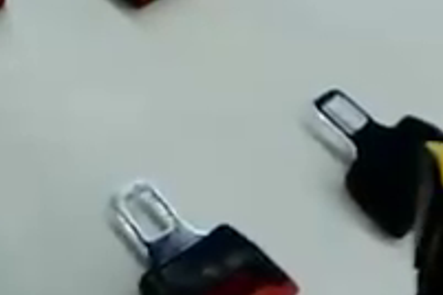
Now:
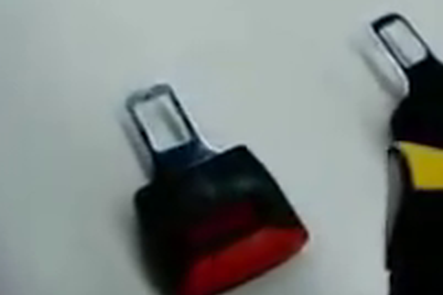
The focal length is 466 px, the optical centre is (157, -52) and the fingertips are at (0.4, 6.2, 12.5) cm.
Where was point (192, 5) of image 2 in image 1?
[150, 106]
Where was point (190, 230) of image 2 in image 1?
out of view
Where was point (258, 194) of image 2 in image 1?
[249, 261]
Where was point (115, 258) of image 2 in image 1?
out of view
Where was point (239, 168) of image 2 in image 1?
[226, 243]
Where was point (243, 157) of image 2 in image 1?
[227, 233]
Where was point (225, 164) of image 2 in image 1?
[213, 241]
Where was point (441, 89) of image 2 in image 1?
[384, 148]
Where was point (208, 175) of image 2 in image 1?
[200, 253]
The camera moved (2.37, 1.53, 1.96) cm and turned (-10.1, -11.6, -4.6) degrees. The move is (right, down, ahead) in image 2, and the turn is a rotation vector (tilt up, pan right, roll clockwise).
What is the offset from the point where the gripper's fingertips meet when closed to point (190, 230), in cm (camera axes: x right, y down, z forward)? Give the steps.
In image 1: out of view, so can't triangulate
Estimated depth ≈ 12.6 cm
Right of the camera ≈ 1.0 cm
Down from the camera ≈ 8.8 cm
Offset = (right, down, depth) - fingertips = (1.0, 8.8, 12.6) - (0.4, 6.2, 12.5) = (0.6, 2.6, 0.1) cm
Is that point where the fingertips would close? no
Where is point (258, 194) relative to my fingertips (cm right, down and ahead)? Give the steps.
In image 1: (249, 261)
Lens distortion: large, but it has little effect on this depth
Without the rotation = (249, 261) rotated by (10.1, 11.6, 4.6) degrees = (316, 176)
Parallax in x = 316 - 258 = 58 px
Pixels from centre = 316 - 157 = 159 px
Depth = (focal length * move right - pixels from centre * move ahead) / parallax = (466 * 2.37 - 159 * 1.96) / 58 = (1104.42 - 311.64) / 58 = 792.78 / 58 = 13.7 cm
Right of the camera ≈ 3.4 cm
Down from the camera ≈ 8.2 cm
Offset = (right, down, depth) - fingertips = (3.4, 8.2, 13.7) - (0.4, 6.2, 12.5) = (3.0, 2.0, 1.2) cm
Is that point where the fingertips would close? no
